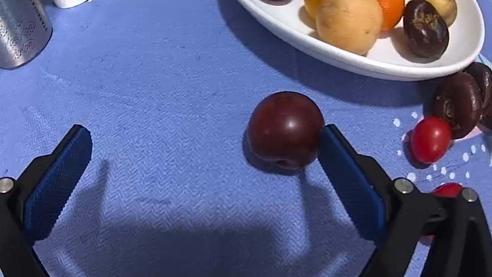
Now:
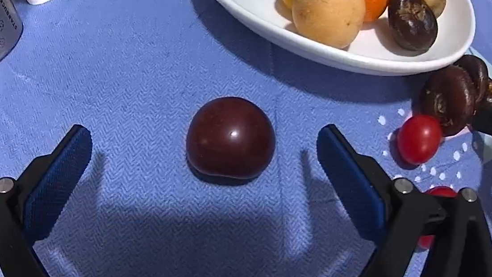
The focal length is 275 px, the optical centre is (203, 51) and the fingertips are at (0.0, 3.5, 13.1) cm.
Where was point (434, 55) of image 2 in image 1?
[445, 62]
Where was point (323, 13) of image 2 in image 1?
[345, 22]
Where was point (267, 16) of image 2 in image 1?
[292, 24]
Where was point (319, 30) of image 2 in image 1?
[340, 38]
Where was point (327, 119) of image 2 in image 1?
[346, 120]
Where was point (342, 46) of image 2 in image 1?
[361, 52]
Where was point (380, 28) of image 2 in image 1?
[395, 36]
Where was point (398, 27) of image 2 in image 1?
[413, 36]
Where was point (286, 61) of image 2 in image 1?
[309, 67]
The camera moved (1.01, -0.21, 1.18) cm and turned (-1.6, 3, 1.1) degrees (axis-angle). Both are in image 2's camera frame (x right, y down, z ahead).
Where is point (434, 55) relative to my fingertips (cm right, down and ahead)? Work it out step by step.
In image 1: (445, 62)
Lens distortion: too large to triangulate
Depth ≈ 13.6 cm
Right of the camera ≈ 15.5 cm
Down from the camera ≈ 0.3 cm
Offset = (right, down, depth) − fingertips = (15.5, 0.3, 13.6) − (0.0, 3.5, 13.1) = (15.5, -3.2, 0.5) cm
Would closing now pinch that exact spot? no
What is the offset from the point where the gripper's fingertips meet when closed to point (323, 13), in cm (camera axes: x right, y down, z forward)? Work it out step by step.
In image 1: (345, 22)
Lens distortion: too large to triangulate
Depth ≈ 13.6 cm
Right of the camera ≈ 6.5 cm
Down from the camera ≈ -2.0 cm
Offset = (right, down, depth) − fingertips = (6.5, -2.0, 13.6) − (0.0, 3.5, 13.1) = (6.5, -5.5, 0.5) cm
Would closing now pinch that exact spot? no
